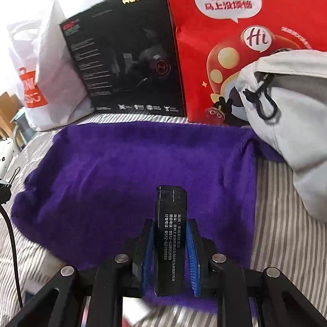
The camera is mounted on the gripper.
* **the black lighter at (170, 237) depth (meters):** 0.11
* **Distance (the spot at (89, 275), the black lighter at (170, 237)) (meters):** 0.06
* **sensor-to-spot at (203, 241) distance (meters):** 0.09
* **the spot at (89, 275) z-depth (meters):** 0.06
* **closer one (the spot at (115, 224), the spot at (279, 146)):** spot at (279, 146)
